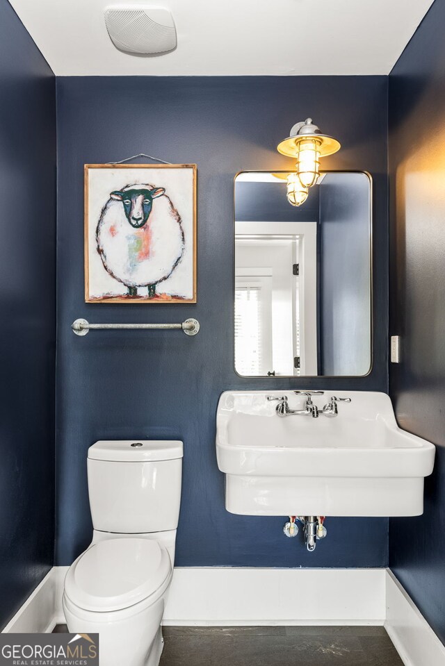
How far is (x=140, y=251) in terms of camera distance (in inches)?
83.1

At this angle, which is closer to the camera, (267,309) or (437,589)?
(437,589)

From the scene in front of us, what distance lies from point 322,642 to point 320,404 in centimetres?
94

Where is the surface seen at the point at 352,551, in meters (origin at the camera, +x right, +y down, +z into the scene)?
(0.56, 0.95, 2.12)

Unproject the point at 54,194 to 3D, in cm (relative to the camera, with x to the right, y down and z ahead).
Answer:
(-73, -60, 212)

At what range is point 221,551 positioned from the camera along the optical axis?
6.93ft

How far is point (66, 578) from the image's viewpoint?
1.55m

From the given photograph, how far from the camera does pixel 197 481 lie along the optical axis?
6.95ft

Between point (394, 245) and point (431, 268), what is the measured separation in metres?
0.40

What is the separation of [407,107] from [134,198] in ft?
3.82

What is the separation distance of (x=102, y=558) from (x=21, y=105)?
1.63m

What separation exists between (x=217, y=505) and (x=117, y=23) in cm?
192

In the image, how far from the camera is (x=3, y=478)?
64.2 inches

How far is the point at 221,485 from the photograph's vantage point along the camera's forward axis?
6.96 feet

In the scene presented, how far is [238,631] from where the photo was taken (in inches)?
79.2

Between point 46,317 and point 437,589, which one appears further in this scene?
point 46,317

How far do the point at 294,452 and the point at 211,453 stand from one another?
1.99 ft

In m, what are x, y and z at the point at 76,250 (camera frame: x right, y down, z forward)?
(-0.64, -0.36, 2.14)

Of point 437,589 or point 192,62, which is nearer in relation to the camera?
point 437,589

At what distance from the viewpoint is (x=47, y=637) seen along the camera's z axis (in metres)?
1.62

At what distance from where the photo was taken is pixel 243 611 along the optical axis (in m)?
2.06
